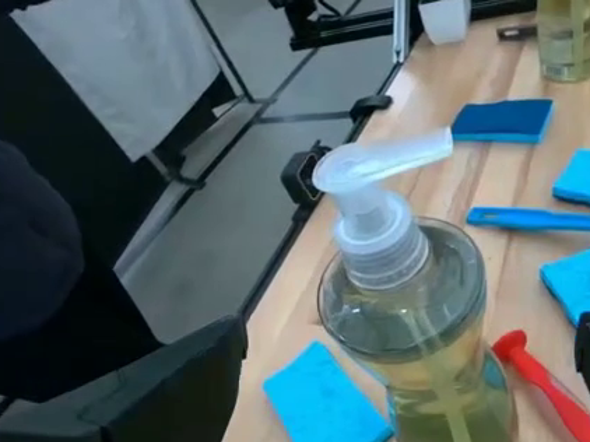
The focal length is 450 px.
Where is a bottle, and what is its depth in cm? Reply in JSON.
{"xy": [404, 280], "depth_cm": 14.8}
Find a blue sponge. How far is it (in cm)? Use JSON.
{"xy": [336, 425], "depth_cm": 33.0}
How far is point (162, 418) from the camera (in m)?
0.071
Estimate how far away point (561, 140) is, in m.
0.473
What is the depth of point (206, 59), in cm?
261.0
